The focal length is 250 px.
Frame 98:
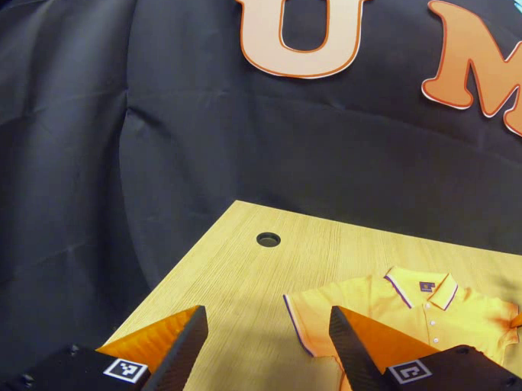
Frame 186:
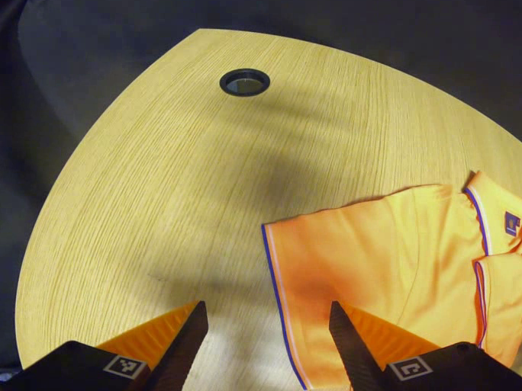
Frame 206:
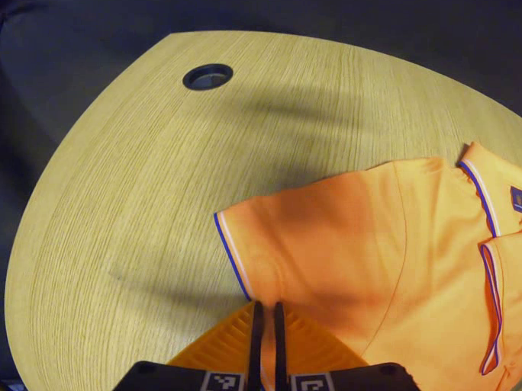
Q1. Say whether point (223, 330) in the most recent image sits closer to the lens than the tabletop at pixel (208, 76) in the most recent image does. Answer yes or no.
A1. Yes

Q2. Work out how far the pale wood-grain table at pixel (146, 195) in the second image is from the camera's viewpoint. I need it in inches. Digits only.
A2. 7.7

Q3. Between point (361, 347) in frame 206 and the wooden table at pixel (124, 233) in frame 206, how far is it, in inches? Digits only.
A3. 7.5

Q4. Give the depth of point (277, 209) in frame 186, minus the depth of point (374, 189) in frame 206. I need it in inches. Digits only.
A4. 1.0

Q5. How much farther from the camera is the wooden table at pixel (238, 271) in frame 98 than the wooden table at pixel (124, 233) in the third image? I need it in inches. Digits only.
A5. 11.8

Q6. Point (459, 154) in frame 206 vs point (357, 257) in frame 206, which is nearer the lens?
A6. point (357, 257) in frame 206

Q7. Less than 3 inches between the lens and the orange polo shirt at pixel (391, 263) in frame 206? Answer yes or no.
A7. No

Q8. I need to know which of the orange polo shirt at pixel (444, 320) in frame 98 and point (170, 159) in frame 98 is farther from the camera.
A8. point (170, 159) in frame 98

